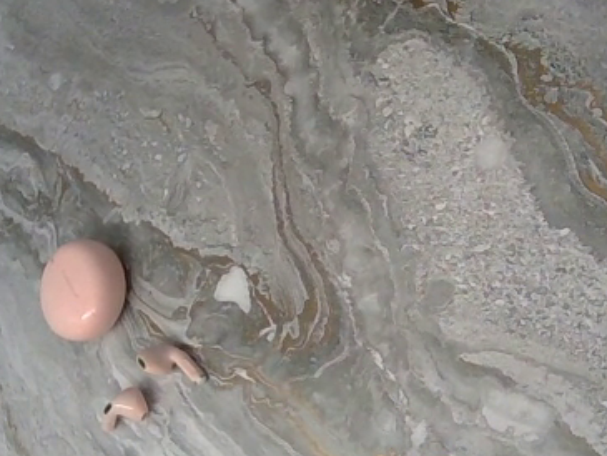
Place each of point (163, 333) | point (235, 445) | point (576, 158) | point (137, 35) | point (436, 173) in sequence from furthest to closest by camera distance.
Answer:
1. point (137, 35)
2. point (163, 333)
3. point (235, 445)
4. point (436, 173)
5. point (576, 158)

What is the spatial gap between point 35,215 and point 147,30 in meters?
0.12

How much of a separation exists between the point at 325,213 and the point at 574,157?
10.2cm

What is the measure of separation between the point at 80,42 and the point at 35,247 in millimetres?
116

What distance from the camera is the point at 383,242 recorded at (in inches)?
9.92

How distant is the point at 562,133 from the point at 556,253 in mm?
42

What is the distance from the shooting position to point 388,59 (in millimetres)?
261

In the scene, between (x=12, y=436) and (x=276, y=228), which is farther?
(x=12, y=436)

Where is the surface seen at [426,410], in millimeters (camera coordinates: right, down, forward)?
(45, 67, 233)

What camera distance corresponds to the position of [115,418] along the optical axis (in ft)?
1.04

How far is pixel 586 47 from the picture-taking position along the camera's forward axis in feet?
0.71

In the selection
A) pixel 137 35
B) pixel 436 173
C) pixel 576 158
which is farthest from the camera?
pixel 137 35

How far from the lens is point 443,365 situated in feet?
0.76

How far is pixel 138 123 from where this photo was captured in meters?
0.34

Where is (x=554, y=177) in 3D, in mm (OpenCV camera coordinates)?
(87, -18, 217)

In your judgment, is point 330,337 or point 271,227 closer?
point 330,337

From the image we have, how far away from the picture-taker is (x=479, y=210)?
0.23 m

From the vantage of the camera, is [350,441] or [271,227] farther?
[271,227]

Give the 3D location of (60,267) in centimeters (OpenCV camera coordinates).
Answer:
(-11.6, 1.9, 32.7)

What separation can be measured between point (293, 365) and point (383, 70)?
0.411ft

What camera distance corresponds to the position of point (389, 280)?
0.813 feet

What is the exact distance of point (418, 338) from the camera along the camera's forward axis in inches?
9.38

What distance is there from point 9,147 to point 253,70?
0.18 m
